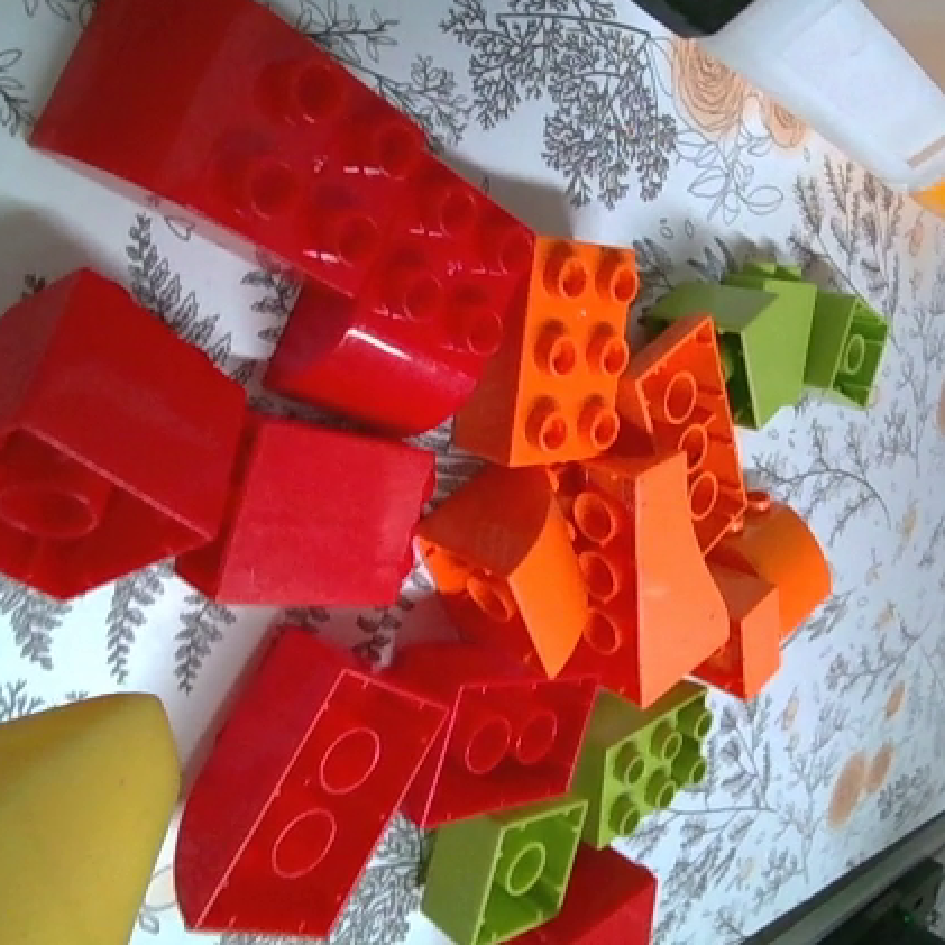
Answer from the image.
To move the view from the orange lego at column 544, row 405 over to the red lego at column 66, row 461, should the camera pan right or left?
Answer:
Left.
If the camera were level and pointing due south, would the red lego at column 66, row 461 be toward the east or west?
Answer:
East.
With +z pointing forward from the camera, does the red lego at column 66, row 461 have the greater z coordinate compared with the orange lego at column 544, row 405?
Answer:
No.
